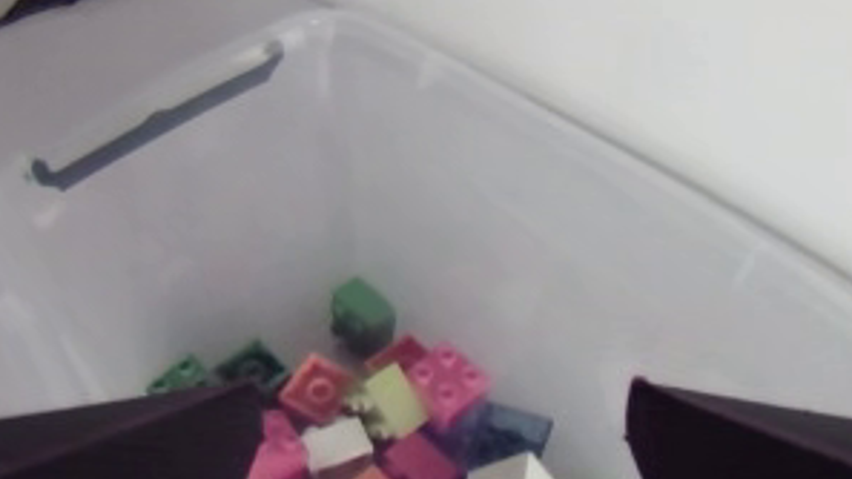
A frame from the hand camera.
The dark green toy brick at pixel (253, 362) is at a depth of 0.326m.
